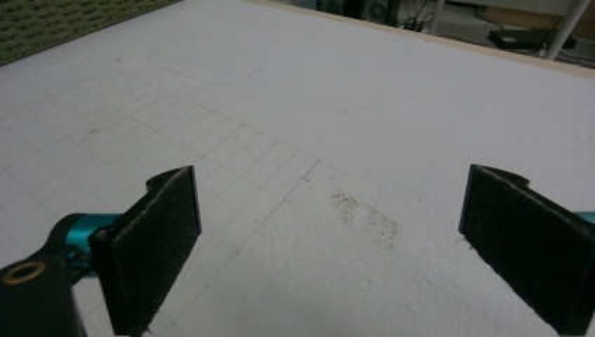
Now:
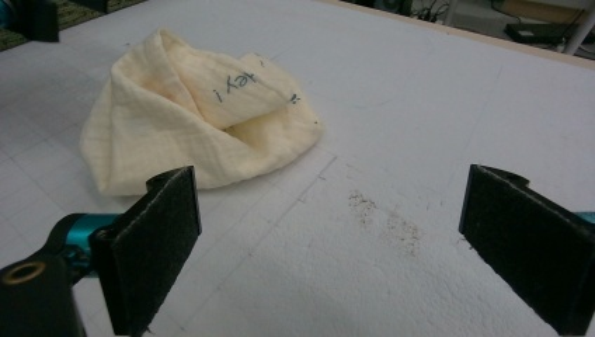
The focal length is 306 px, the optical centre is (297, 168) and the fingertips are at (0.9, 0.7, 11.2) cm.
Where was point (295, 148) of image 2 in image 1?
[280, 151]
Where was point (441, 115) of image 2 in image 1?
[419, 118]
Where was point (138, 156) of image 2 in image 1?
[127, 161]
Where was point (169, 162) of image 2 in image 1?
[158, 164]
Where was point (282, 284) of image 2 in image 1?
[269, 279]
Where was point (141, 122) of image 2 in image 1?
[131, 130]
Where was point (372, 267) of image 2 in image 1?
[354, 260]
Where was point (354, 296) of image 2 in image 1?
[336, 288]
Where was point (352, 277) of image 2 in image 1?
[335, 270]
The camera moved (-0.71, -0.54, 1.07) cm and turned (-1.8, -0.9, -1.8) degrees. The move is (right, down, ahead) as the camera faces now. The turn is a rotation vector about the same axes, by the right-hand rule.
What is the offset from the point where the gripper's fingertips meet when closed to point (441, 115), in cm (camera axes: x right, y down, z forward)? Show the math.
Same point in image 1: (419, 118)
Lens distortion: small
Corrected for the turn = (419, 118) rotated by (1.8, 0.9, 1.8) degrees = (427, 112)
Shift in x = 427 - 441 = -14 px
Pixels from centre = 427 - 297 = 130 px
Depth = (focal length · move right - pixels from centre · move ahead) / shift = (306 · (-0.71) - 130 · 1.07) / (-14) = (-217.26 - 139.1) / (-14) = -356.36 / (-14) = 25.5 cm
Right of the camera = (x - centre x) · depth / focal length = (441 - 297) · 25.5 / 306 = 12.0 cm
Down from the camera = (y - centre y) · depth / focal length = (115 - 168) · 25.5 / 306 = -4.4 cm
Offset = (right, down, depth) - fingertips = (12.0, -4.4, 25.5) - (0.9, 0.7, 11.2) = (11.1, -5.1, 14.3) cm
Would closing now pinch that exact spot? no
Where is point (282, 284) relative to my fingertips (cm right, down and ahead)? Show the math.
Same point in image 1: (269, 279)
Lens distortion: small
Corrected for the turn = (269, 279) rotated by (1.8, 0.9, 1.8) degrees = (271, 267)
Shift in y = 267 - 284 = -17 px
Pixels from centre = 267 - 168 = 99 px
Depth = (focal length · move down - pixels from centre · move ahead) / shift = (306 · (-0.54) - 99 · 1.07) / (-17) = (-165.24 - 105.93) / (-17) = -271.17 / (-17) = 16.0 cm
Right of the camera = (x - centre x) · depth / focal length = (282 - 297) · 16.0 / 306 = -0.8 cm
Down from the camera = (y - centre y) · depth / focal length = (284 - 168) · 16.0 / 306 = 6.1 cm
Offset = (right, down, depth) - fingertips = (-0.8, 6.1, 16.0) - (0.9, 0.7, 11.2) = (-1.7, 5.4, 4.8) cm
Would closing now pinch that exact spot? no
